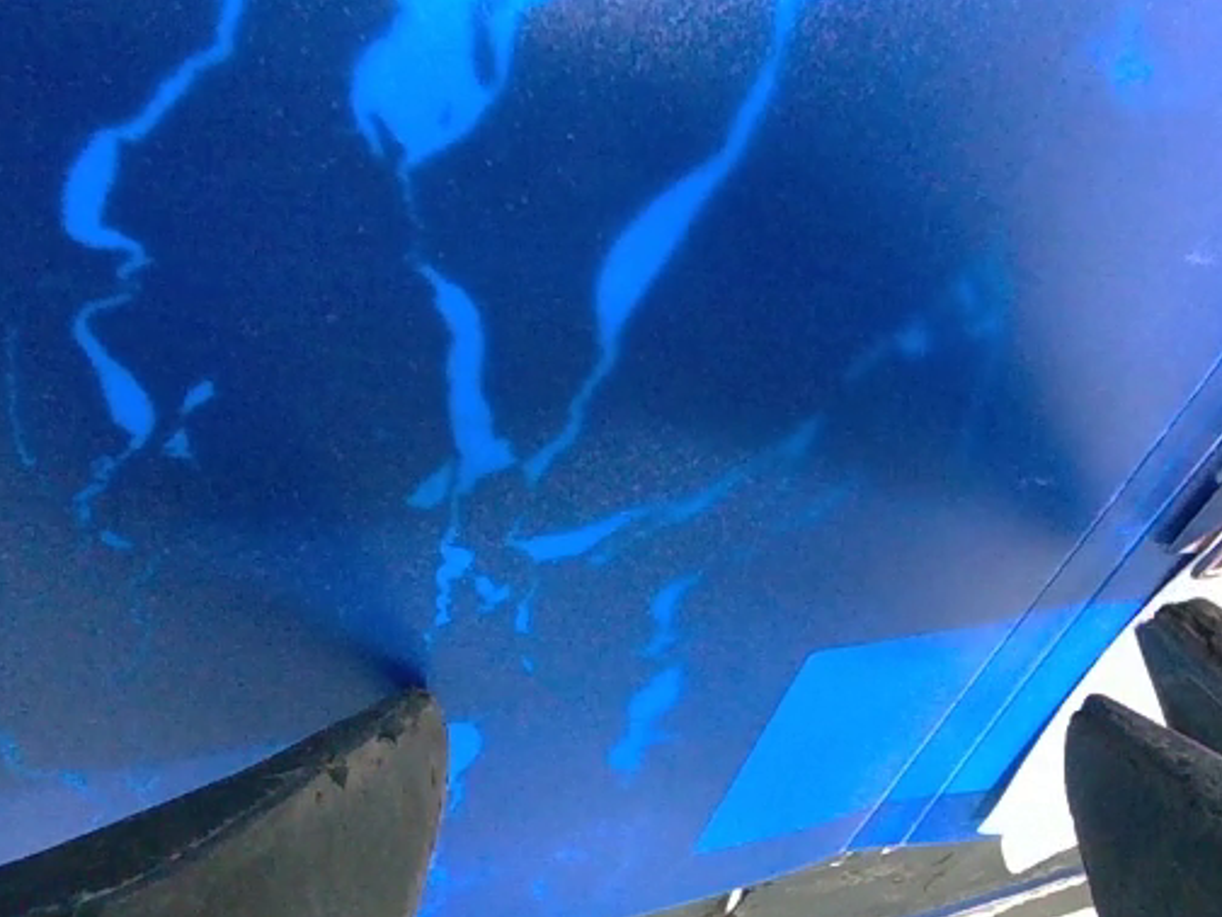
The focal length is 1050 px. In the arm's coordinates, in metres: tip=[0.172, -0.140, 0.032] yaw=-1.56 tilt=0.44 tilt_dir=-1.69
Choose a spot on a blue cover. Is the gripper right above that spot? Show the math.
Blue cover: pixel (624, 357)
Where the gripper would land: (698, 606)
Error right in the picture ≈ -0.006 m
Error up in the picture ≈ 0.051 m
Picture right, in the arm's axes = (cos(yaw), sin(yaw)) = (cos(-1.56), sin(-1.56)) = (0.011, -1.000)
Picture up, in the arm's axes = (-sin(yaw), cos(yaw)) = (1.000, 0.011)
Move = error right × picture right + error up × picture up = -0.006 × (0.011, -1.000) + 0.051 × (1.000, 0.011) = (0.051, 0.007) m
Goal = tip + move = (0.172, -0.140) + (0.051, 0.007) = (0.223, -0.133) m
Length of the move = √(0.051² + 0.007²) = 0.051 m
Lined up (within 0.02 m)? 0.051 ≥ 0.02, so no
